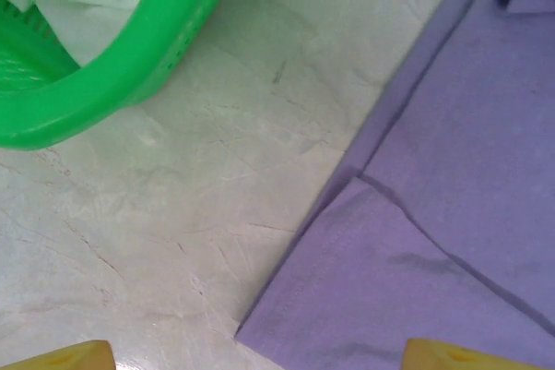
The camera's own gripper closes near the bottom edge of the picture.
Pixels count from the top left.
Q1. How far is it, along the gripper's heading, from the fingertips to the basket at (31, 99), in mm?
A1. 44 mm.

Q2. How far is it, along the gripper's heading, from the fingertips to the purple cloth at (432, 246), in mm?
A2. 101 mm.

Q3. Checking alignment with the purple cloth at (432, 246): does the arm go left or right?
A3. Right.

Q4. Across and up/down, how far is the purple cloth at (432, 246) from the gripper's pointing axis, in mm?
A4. 96 mm right / 25 mm down.

